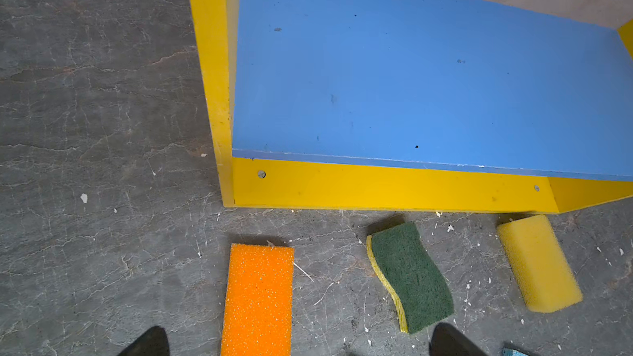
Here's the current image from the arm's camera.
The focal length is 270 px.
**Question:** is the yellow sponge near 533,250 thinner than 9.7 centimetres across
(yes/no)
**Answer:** yes

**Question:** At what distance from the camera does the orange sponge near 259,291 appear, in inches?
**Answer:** I'd say 11 inches.

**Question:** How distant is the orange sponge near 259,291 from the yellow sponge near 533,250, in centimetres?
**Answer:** That's roughly 37 centimetres.

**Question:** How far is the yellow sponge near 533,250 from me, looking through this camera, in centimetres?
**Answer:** Around 36 centimetres.

